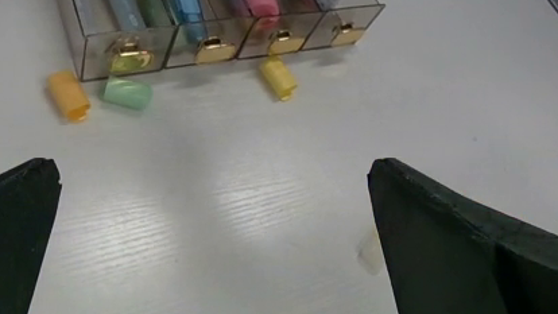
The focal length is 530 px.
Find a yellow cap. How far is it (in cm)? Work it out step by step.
Location: (275, 70)
Edges: (266, 59), (292, 96)
Size in the image = √((292 - 266)² + (96 - 59)²) = 45 px
Actual size ≈ 4.4 cm
Distance = focal length · actual size / size in the image = 530 · 4.4 / 45 = 51.8 cm
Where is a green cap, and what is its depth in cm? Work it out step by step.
Location: (126, 93)
Edges: (106, 88), (150, 99)
Size in the image = √((150 - 106)² + (99 - 88)²) = 45 px
Actual size ≈ 3.9 cm
Distance = focal length · actual size / size in the image = 530 · 3.9 / 45 = 45.9 cm
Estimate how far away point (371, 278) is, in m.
0.45
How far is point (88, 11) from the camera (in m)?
0.49
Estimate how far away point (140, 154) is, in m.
0.44
